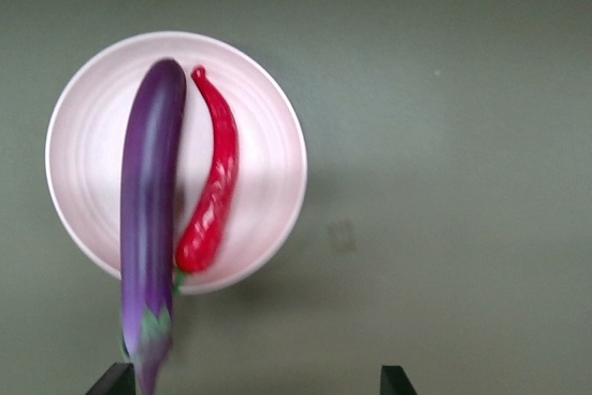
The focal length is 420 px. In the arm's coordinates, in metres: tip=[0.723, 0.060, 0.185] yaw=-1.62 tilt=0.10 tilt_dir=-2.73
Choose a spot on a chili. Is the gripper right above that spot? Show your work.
Chili: pixel (212, 191)
Going straight down, the gripper lands at: (263, 256)
Offset right in the picture ≈ -0.038 m
Offset up in the picture ≈ 0.053 m
Picture right, in the arm's axes = (cos(yaw), sin(yaw)) = (cos(-1.62), sin(-1.62)) = (-0.049, -0.999)
Picture up, in the arm's axes = (-sin(yaw), cos(yaw)) = (0.999, -0.049)
Move = offset right * picture right + offset up * picture up = -0.038 * (-0.049, -0.999) + 0.053 * (0.999, -0.049) = (0.055, 0.035) m
Goal = tip + move = (0.723, 0.060) + (0.055, 0.035) = (0.778, 0.095) m
Distance to move = sqrt(0.055^2 + 0.035^2) = 0.065 m
Lined up (within 0.02 m)? 0.065 >= 0.02, so no
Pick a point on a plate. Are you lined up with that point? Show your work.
Plate: pixel (261, 125)
Going straight down, the gripper lands at: (263, 256)
Offset right in the picture ≈ 0.002 m
Offset up in the picture ≈ 0.103 m
Picture right, in the arm's axes = (cos(yaw), sin(yaw)) = (cos(-1.62), sin(-1.62)) = (-0.049, -0.999)
Picture up, in the arm's axes = (-sin(yaw), cos(yaw)) = (0.999, -0.049)
Move = offset right * picture right + offset up * picture up = 0.002 * (-0.049, -0.999) + 0.103 * (0.999, -0.049) = (0.103, -0.007) m
Goal = tip + move = (0.723, 0.060) + (0.103, -0.007) = (0.826, 0.053) m
Distance to move = sqrt(0.103^2 + (-0.007)^2) = 0.103 m
Lined up (within 0.02 m)? 0.103 >= 0.02, so no
